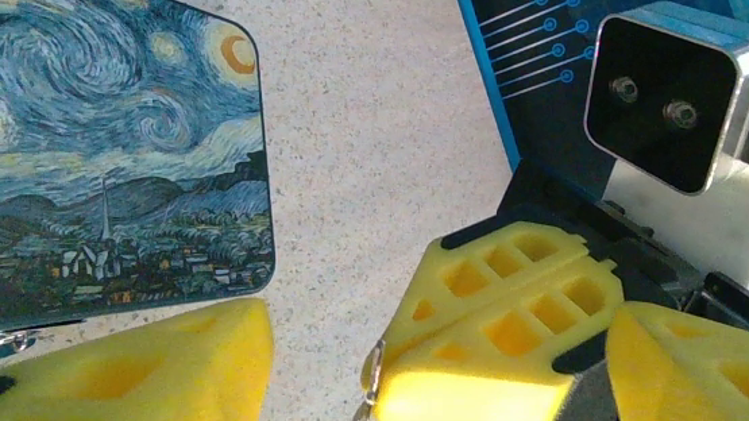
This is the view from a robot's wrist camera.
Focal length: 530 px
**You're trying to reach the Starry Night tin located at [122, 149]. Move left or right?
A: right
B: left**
B

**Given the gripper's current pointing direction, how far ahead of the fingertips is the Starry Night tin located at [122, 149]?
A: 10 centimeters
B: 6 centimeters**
A

